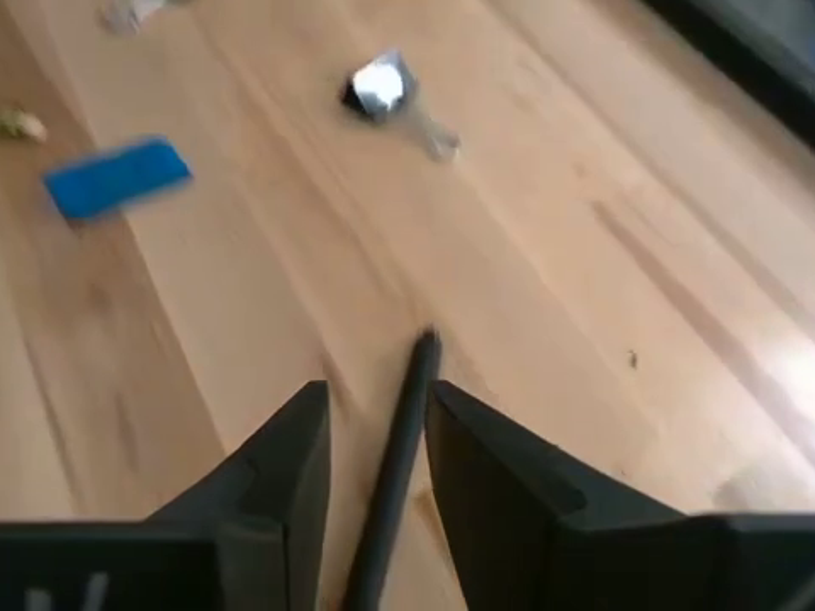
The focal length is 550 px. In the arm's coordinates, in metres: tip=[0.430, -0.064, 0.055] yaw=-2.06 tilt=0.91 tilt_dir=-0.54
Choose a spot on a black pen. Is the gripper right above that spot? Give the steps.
Black pen: at (394, 450)
Where the gripper would land: (352, 482)
Offset right in the image ≈ 0.013 m
Offset up in the image ≈ 0.010 m
Image right, in the arm's axes = (cos(yaw), sin(yaw)) = (cos(-2.06), sin(-2.06)) = (-0.470, -0.883)
Image up, in the arm's axes = (-sin(yaw), cos(yaw)) = (0.883, -0.470)
Move = offset right · image right + offset up · image up = 0.013 · (-0.470, -0.883) + 0.010 · (0.883, -0.470) = (0.003, -0.016) m
Goal = tip + move = (0.430, -0.064) + (0.003, -0.016) = (0.433, -0.080) m
Length of the move = √(0.003² + (-0.016)²) = 0.016 m
Lined up (within 0.02 m)? 0.016 < 0.02, so yes
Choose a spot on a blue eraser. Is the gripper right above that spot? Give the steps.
Blue eraser: at (119, 179)
Where the gripper would land: (352, 482)
Offset right in the image ≈ -0.086 m
Offset up in the image ≈ 0.105 m
Image right, in the arm's axes = (cos(yaw), sin(yaw)) = (cos(-2.06), sin(-2.06)) = (-0.470, -0.883)
Image up, in the arm's axes = (-sin(yaw), cos(yaw)) = (0.883, -0.470)
Move = offset right · image right + offset up · image up = -0.086 · (-0.470, -0.883) + 0.105 · (0.883, -0.470) = (0.133, 0.027) m
Goal = tip + move = (0.430, -0.064) + (0.133, 0.027) = (0.563, -0.037) m
Length of the move = √(0.133² + 0.027²) = 0.136 m
Lined up (within 0.02 m)? 0.136 ≥ 0.02, so no
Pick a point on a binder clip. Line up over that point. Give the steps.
Binder clip: at (377, 89)
Where the gripper would land: (352, 482)
Offset right in the image ≈ 0.012 m
Offset up in the image ≈ 0.169 m
Image right, in the arm's axes = (cos(yaw), sin(yaw)) = (cos(-2.06), sin(-2.06)) = (-0.470, -0.883)
Image up, in the arm's axes = (-sin(yaw), cos(yaw)) = (0.883, -0.470)
Move = offset right · image right + offset up · image up = 0.012 · (-0.470, -0.883) + 0.169 · (0.883, -0.470) = (0.144, -0.090) m
Goal = tip + move = (0.430, -0.064) + (0.144, -0.090) = (0.574, -0.154) m
Length of the move = √(0.144² + (-0.090)²) = 0.170 m
Lined up before moving (within 0.02 m)? 0.170 ≥ 0.02, so no
